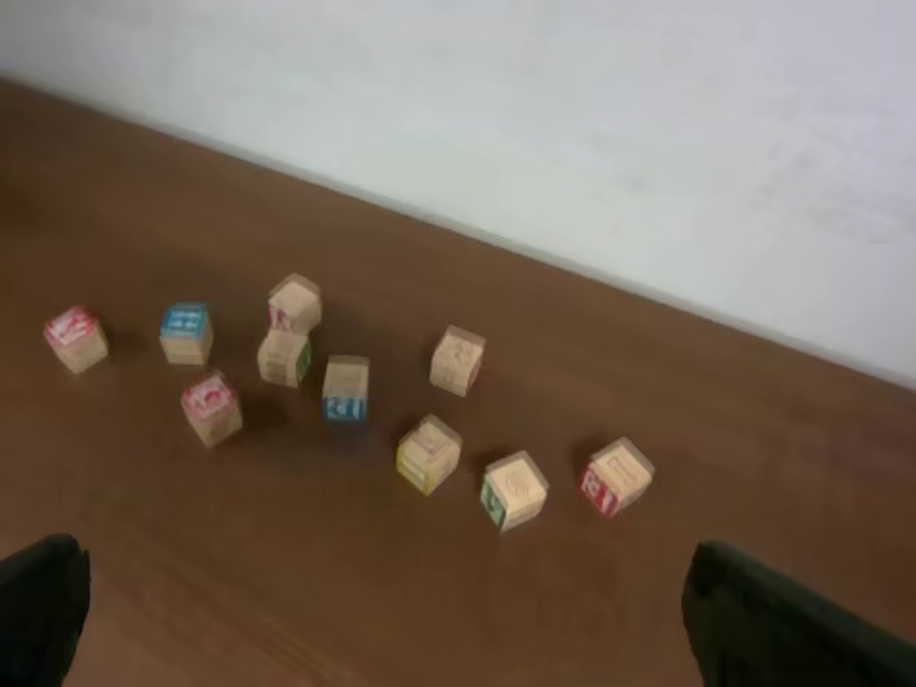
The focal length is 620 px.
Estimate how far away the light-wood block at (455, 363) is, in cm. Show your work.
Physical size ≈ 4.5 cm
Edges: (446, 388), (468, 333)
Size in pixels = sqrt((468 - 446)^2 + (388 - 333)^2) = 59 px
Distance = focal length * physical size / size in pixels = 620 * 4.5 / 59 = 47.3 cm
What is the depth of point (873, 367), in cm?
50.4
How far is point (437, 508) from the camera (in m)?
0.417
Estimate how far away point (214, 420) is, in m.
0.431
